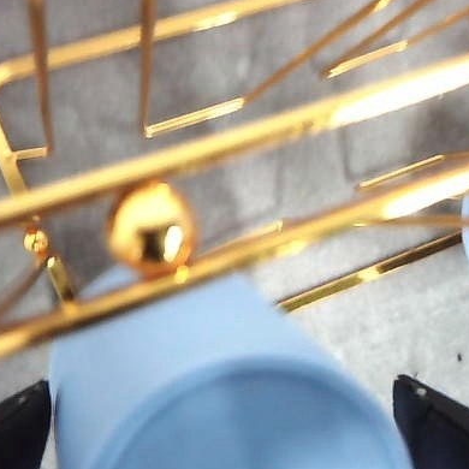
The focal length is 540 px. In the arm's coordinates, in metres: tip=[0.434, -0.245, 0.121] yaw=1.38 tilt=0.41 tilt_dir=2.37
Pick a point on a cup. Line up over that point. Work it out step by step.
Cup: at (227, 465)
Going straight down, the gripper lands at: (224, 396)
Gap right in the picture ≈ -0.007 m
Gap up in the picture ≈ -0.004 m
Picture right, in the arm's axes = (cos(yaw), sin(yaw)) = (cos(1.38), sin(1.38)) = (0.190, 0.982)
Picture up, in the arm's axes = (-sin(yaw), cos(yaw)) = (-0.982, 0.190)
Move = gap right × picture right + gap up × picture up = -0.007 × (0.190, 0.982) + (-0.004) × (-0.982, 0.190) = (0.003, -0.008) m
Target = tip + move = (0.434, -0.245) + (0.003, -0.008) = (0.437, -0.253) m
Distance to move = √(0.003² + (-0.008)²) = 0.009 m
Lined up already (within 0.02 m)? 0.009 < 0.02, so yes
